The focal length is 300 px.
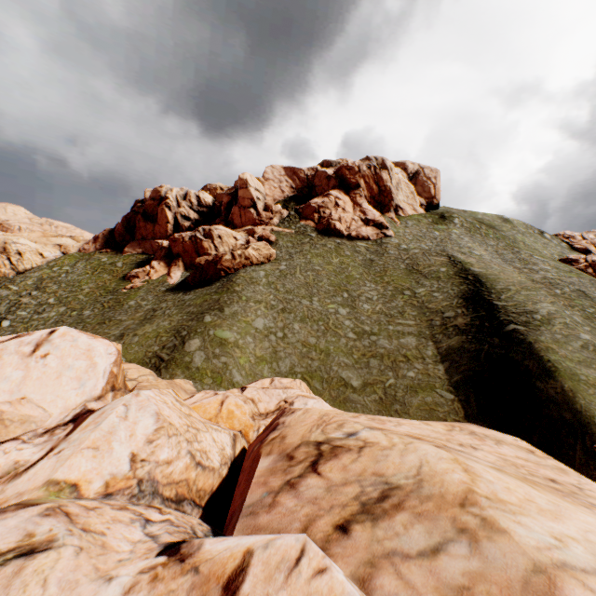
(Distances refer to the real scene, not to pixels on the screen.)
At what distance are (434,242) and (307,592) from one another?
48963 mm

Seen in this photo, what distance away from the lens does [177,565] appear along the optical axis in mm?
4070

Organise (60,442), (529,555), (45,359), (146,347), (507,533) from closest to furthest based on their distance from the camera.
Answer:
(529,555), (507,533), (60,442), (45,359), (146,347)

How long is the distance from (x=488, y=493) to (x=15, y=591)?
21.7 feet

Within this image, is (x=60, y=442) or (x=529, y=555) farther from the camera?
(x=60, y=442)

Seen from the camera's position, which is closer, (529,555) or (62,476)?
(529,555)

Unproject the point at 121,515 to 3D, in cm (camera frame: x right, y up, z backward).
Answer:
(-327, -403, -552)

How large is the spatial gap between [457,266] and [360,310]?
1517 centimetres

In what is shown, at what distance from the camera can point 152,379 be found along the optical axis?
20906 mm

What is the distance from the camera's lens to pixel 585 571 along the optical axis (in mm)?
3338

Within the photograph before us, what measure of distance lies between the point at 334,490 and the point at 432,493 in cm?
180

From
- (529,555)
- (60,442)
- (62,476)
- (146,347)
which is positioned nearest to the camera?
(529,555)

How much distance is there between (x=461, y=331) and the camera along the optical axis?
2559cm

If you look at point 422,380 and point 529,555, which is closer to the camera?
point 529,555

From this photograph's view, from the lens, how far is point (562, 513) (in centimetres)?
435

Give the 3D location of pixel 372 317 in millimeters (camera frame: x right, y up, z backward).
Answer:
(7692, -1959, -30578)

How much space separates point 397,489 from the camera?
5.27 meters

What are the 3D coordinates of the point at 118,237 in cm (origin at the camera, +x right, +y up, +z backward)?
(-3109, 1058, -5169)

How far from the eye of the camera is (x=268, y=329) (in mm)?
27703

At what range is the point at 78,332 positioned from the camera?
10.7 meters

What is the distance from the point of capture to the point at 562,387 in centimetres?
1644

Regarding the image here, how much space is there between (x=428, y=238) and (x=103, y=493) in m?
49.9

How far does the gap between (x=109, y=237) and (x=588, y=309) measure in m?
67.9
